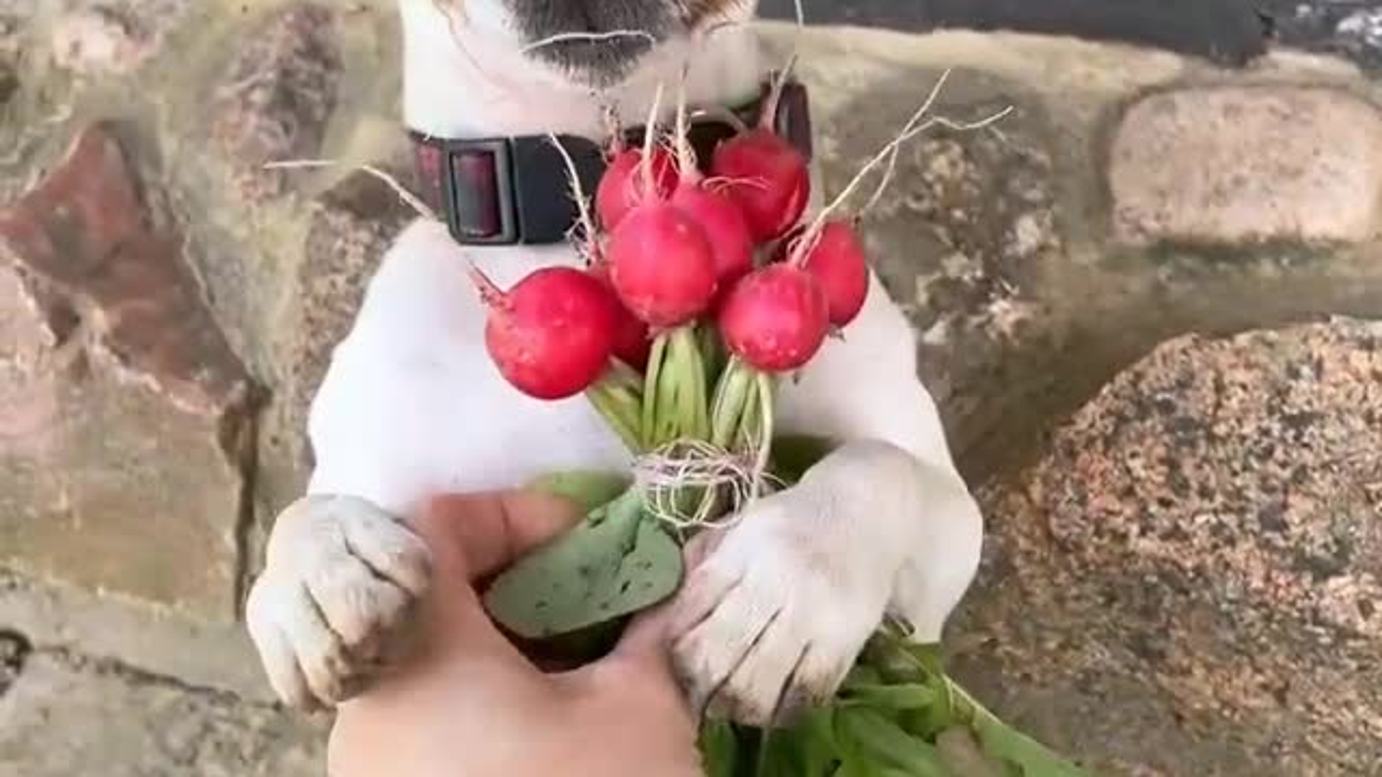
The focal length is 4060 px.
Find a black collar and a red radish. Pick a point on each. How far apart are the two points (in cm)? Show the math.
Black collar: at (540, 175), depth: about 121.2 cm
Red radish: at (549, 331), depth: about 110.6 cm
Offset in the image plane: about 4.8 cm
Depth offset = 121.2 - 110.6 = 10.6 cm
Straight-line distance = sqrt(offset in the image plane^2 + depth offset^2) = sqrt(4.8^2 + 10.6^2) = 11.6 cm
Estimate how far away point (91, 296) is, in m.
1.64
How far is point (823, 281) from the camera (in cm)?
112.9
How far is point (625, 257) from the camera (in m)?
1.10
